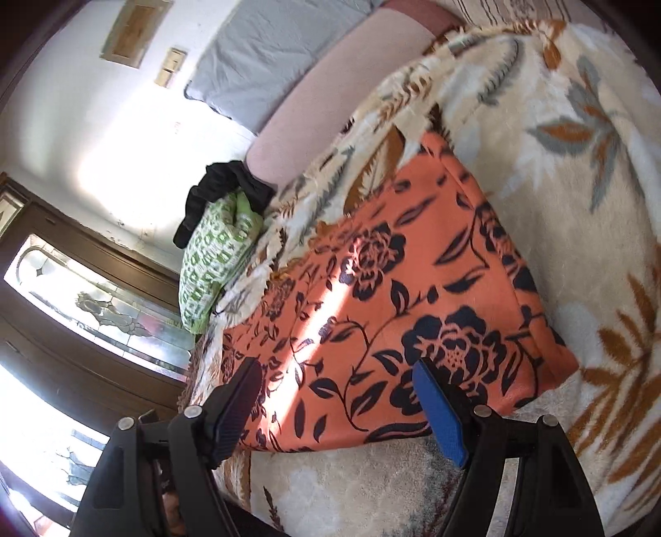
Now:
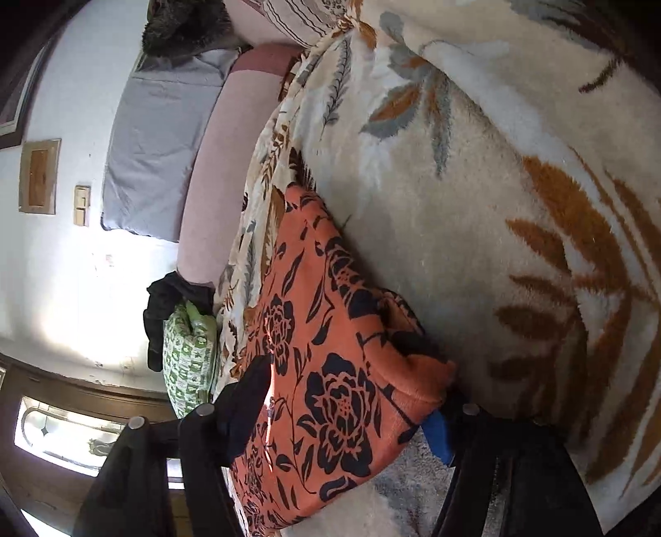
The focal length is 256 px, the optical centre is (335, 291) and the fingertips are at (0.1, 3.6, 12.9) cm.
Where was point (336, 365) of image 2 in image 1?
[465, 318]
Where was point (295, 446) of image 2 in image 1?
[355, 376]
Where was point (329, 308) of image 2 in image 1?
[481, 266]
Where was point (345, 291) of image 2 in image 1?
[510, 261]
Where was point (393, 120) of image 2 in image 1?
[561, 142]
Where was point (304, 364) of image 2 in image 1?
[415, 303]
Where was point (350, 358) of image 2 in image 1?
[488, 318]
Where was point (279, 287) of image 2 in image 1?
[391, 217]
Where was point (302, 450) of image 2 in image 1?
[364, 383]
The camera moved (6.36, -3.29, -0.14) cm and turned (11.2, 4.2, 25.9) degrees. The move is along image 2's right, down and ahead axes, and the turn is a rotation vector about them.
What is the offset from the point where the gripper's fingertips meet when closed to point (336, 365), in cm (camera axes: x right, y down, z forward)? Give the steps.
Match in image 1: (465, 318)
Lens distortion: too large to triangulate
Depth ≈ 12.9 cm
Right of the camera = (x − centre x) × depth ÷ focal length = (336 − 335) × 12.9 ÷ 256 = 0.1 cm
Down from the camera = (y − centre y) × depth ÷ focal length = (365 − 291) × 12.9 ÷ 256 = 3.7 cm
From the fingertips = (right, down, depth) − fingertips = (0.1, 3.7, 12.9) − (0.1, 3.6, 12.9) = (0.0, 0.1, 0.0) cm
Would closing now pinch that exact spot? yes
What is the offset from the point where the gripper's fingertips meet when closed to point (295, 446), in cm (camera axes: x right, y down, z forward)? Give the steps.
Match in image 1: (355, 376)
Lens distortion: too large to triangulate
Depth ≈ 16.1 cm
Right of the camera ≈ -2.9 cm
Down from the camera ≈ 11.4 cm
From the fingertips = (right, down, depth) − fingertips = (-2.9, 11.4, 16.1) − (0.1, 3.6, 12.9) = (-3.0, 7.8, 3.2) cm
Would closing now pinch that exact spot? no
